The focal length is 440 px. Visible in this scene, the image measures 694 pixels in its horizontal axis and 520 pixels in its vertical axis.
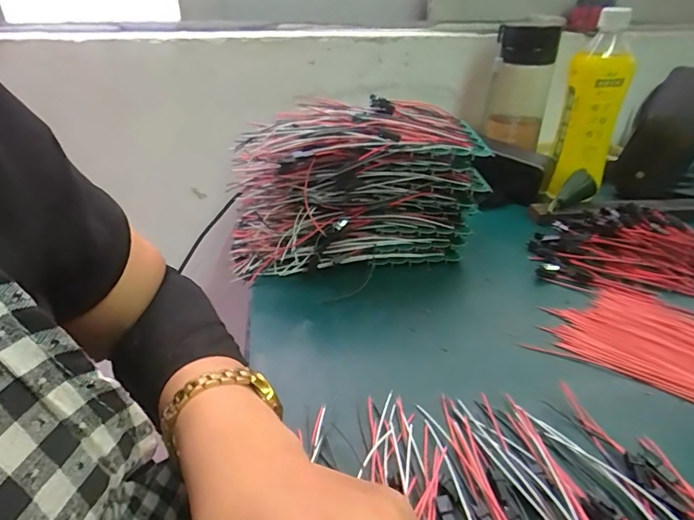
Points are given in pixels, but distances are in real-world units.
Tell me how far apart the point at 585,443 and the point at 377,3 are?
2.158 feet

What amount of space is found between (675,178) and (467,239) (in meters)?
0.337

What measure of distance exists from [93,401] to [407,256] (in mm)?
334

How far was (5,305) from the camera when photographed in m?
0.129

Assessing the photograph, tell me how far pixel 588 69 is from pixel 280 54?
38.5 cm

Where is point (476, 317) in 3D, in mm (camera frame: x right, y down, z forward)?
(109, 49, 371)

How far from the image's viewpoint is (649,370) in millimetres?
315

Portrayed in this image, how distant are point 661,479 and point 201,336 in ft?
0.895

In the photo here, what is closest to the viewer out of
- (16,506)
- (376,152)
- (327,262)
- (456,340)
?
(16,506)

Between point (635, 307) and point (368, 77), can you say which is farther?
point (368, 77)

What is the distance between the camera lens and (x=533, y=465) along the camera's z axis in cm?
24.3

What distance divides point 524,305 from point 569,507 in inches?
7.49

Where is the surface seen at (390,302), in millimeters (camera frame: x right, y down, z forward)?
(38, 36, 384)

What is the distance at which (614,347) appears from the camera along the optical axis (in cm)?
33.5

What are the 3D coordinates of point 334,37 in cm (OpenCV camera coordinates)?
(-1.7, -30.7, 61.0)

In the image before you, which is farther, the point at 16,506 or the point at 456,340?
the point at 456,340

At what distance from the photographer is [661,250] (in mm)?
425

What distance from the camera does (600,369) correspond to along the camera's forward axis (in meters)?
0.319

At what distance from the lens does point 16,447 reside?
0.387ft

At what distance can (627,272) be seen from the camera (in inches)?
16.39

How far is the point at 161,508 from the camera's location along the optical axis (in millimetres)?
263

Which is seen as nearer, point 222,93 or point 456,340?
point 456,340

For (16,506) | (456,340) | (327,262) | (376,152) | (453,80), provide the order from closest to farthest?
(16,506) → (456,340) → (376,152) → (327,262) → (453,80)
